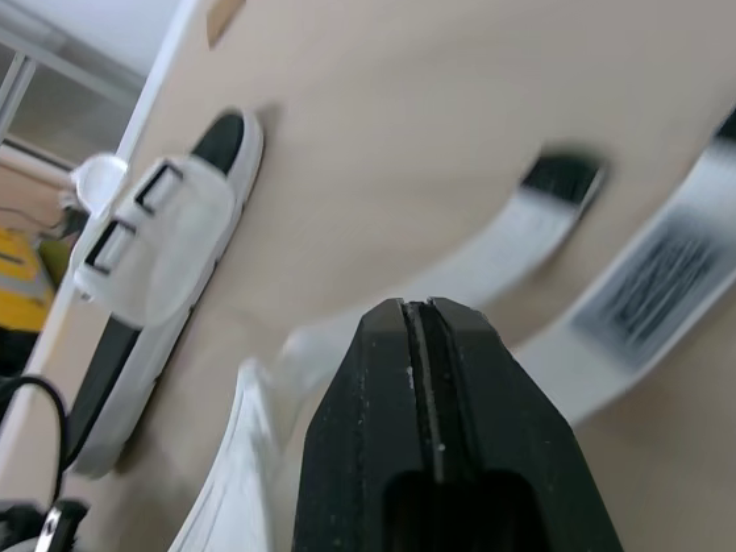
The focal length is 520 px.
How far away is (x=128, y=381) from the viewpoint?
0.319m

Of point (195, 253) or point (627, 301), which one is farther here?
point (195, 253)

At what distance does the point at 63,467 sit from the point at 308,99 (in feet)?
0.871

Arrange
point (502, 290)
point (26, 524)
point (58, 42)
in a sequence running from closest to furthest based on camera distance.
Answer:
point (502, 290) < point (26, 524) < point (58, 42)

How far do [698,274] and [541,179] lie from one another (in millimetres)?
56

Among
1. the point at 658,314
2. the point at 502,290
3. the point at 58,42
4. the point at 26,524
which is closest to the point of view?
the point at 658,314

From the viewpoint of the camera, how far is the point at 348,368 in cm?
7.2

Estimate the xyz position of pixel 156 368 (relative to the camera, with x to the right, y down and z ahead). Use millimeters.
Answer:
(-134, 58, 326)

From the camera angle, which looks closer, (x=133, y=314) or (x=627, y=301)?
(x=627, y=301)

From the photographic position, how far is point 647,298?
0.390ft

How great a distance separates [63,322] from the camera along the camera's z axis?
0.582 meters

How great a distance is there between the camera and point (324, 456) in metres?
0.061

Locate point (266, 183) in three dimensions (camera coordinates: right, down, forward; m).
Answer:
(-0.064, -0.058, 0.322)

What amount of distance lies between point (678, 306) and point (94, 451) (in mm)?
326

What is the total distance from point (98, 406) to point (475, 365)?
0.314 metres

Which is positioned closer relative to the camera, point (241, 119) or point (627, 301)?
point (627, 301)

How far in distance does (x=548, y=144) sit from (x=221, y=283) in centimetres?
22.3

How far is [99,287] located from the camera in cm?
28.8

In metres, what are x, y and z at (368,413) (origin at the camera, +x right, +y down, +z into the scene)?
(0.000, 0.016, 0.062)

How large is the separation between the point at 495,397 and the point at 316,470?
2.4 cm

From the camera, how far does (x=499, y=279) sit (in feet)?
0.506

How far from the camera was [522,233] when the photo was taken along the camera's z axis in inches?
6.10

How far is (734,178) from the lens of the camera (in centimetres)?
11.6
